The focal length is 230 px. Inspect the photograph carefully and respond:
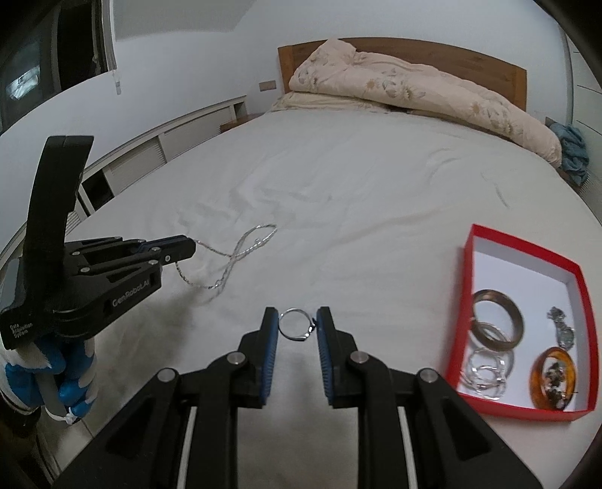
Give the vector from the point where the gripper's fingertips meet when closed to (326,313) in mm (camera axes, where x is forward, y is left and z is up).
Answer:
(-16, -13, 6)

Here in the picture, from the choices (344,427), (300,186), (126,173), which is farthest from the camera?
(126,173)

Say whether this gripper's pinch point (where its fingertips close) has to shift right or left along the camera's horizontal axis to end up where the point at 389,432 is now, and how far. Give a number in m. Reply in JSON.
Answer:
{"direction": "right", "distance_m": 0.023}

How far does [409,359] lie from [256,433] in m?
0.136

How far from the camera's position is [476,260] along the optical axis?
0.221m

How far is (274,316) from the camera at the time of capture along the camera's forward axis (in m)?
0.112

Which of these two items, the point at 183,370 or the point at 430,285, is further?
the point at 430,285

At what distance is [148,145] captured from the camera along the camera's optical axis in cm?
116.1

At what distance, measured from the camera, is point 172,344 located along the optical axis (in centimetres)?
20.0

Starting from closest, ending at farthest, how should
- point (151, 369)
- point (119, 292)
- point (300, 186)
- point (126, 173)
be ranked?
1. point (119, 292)
2. point (151, 369)
3. point (300, 186)
4. point (126, 173)

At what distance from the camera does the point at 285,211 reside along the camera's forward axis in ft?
1.143

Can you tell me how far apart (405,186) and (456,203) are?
9.9 cm

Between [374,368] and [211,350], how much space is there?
170 millimetres

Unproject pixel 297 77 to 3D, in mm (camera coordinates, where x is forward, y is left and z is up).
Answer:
(1122, 9, 1080)

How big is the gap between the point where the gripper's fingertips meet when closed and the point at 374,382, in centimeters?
6.9

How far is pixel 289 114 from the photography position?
1.105 metres

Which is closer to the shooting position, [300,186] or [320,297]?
[320,297]

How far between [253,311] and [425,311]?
169 mm

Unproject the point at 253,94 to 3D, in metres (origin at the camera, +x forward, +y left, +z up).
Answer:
(1.702, 0.406, 1.437)

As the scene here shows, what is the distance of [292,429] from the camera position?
13.6 cm

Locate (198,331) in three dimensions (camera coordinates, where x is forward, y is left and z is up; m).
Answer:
(0.210, 0.102, -0.079)

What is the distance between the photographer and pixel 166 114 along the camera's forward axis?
1166 millimetres

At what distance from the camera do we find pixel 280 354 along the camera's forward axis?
185mm

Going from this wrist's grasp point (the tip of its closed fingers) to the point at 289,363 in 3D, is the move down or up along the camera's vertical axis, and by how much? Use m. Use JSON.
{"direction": "down", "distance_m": 0.055}

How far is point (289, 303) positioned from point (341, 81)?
1.300 m

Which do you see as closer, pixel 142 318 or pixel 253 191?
pixel 142 318

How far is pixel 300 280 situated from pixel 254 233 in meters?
0.111
